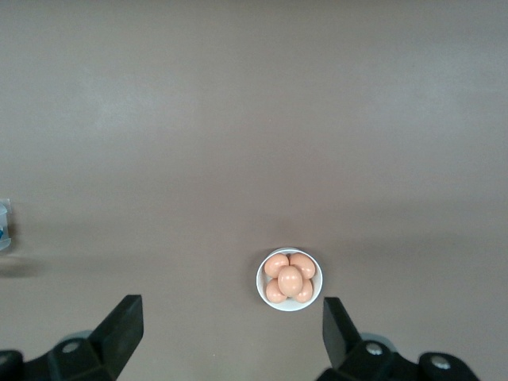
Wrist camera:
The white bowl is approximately 11.8 cm in width.
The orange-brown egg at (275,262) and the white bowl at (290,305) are 8.9 cm apart.
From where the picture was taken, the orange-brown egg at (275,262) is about 54.4 cm away.
